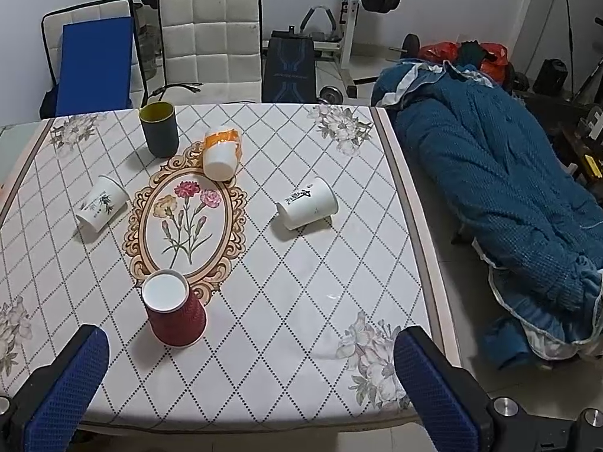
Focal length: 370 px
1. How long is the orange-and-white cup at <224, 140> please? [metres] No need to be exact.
0.11 metres
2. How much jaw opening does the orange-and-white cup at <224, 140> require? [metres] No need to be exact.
0.07 metres
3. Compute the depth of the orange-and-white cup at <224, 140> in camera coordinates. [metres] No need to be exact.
0.68 metres
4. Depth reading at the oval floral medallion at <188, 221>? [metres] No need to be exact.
0.66 metres
